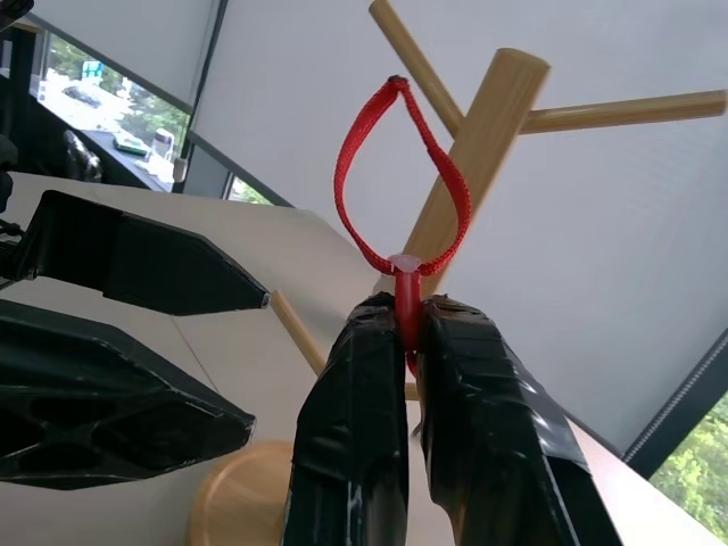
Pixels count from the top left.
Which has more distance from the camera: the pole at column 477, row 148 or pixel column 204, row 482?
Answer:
pixel column 204, row 482
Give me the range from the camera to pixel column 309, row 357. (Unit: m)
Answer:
0.209 m
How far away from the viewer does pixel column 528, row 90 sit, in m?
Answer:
0.156 m
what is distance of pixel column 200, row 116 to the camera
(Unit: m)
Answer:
1.199 m
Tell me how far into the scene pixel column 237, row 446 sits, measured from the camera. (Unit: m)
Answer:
0.086 m
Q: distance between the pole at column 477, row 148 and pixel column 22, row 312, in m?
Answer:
0.144 m
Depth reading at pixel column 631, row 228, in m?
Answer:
0.614 m
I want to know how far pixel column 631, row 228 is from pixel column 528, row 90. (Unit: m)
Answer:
0.559 m
